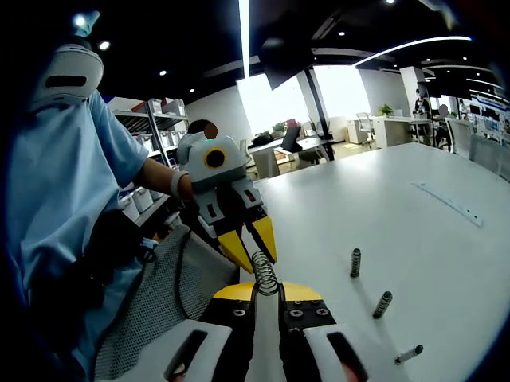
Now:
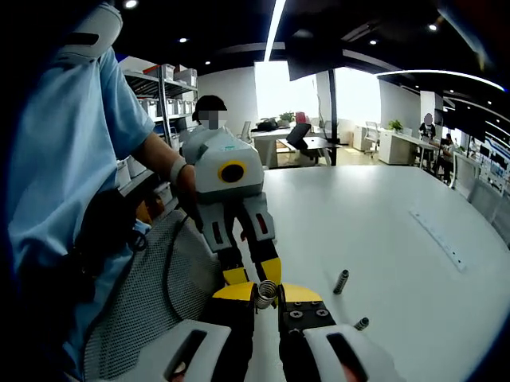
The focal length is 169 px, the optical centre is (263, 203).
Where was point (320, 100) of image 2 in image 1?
[307, 104]
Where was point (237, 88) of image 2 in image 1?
[226, 109]
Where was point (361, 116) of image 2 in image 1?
[350, 110]
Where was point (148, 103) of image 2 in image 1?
[143, 138]
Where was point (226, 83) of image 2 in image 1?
[214, 106]
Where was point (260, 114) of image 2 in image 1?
[254, 131]
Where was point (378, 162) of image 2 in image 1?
[377, 149]
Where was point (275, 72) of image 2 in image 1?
[258, 85]
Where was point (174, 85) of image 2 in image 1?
[164, 118]
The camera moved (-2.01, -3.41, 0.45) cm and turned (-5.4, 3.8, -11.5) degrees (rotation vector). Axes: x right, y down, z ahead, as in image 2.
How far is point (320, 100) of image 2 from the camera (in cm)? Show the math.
Same point in image 1: (307, 104)
Lens distortion: too large to triangulate
Estimated depth ≈ 353.6 cm
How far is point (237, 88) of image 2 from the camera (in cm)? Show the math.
Same point in image 1: (226, 109)
Lens distortion: too large to triangulate
Estimated depth ≈ 364.4 cm
